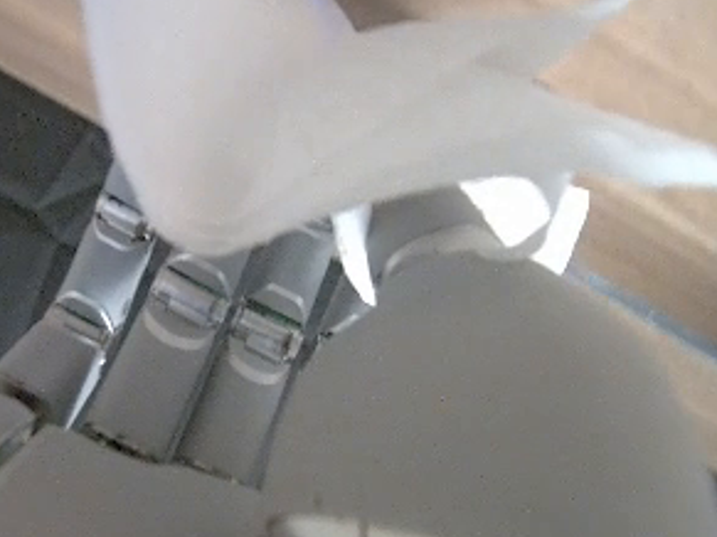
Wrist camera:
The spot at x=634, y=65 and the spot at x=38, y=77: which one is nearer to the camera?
The spot at x=634, y=65
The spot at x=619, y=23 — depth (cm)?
~13.5 cm
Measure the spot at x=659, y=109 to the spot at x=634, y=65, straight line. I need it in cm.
~1.6 cm
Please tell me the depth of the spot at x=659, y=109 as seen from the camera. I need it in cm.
~15.5 cm
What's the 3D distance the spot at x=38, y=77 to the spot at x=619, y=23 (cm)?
~41.9 cm
